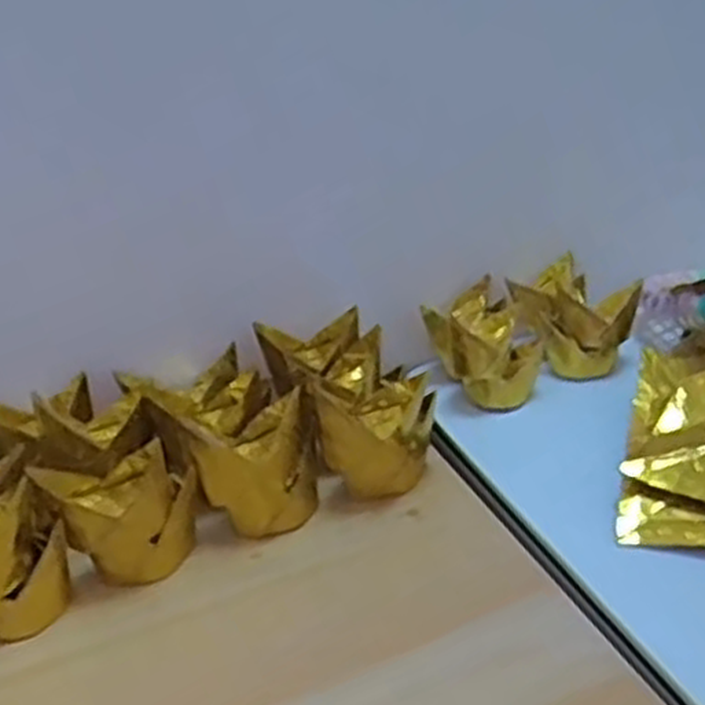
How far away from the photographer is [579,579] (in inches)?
16.74

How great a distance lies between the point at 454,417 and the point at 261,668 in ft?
0.608

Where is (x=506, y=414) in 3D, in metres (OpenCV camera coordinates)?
(0.086, 0.035, 0.537)

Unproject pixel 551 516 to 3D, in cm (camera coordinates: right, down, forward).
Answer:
(9.6, 7.9, 45.8)

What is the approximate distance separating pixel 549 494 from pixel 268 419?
0.143 m

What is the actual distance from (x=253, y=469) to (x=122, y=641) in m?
0.097

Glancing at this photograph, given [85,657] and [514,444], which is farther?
[514,444]

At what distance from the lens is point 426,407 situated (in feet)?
1.635

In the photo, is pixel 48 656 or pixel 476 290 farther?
pixel 476 290

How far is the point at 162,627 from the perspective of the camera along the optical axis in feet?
1.458

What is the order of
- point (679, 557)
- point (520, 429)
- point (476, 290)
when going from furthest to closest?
point (476, 290) → point (520, 429) → point (679, 557)

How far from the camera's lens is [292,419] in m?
0.470

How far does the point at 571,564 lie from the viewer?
0.431 meters

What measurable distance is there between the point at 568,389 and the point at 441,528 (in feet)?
0.424

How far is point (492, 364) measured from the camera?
53.2cm

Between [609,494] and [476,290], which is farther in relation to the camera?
[476,290]

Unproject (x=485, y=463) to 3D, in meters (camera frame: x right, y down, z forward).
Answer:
(0.070, 0.059, 0.504)

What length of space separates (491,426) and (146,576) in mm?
197

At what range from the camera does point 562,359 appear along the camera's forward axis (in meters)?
0.567

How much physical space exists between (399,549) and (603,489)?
0.342ft

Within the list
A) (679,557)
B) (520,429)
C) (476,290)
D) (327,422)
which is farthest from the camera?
(476,290)

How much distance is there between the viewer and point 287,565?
1.520 feet

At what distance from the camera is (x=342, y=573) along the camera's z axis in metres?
0.460
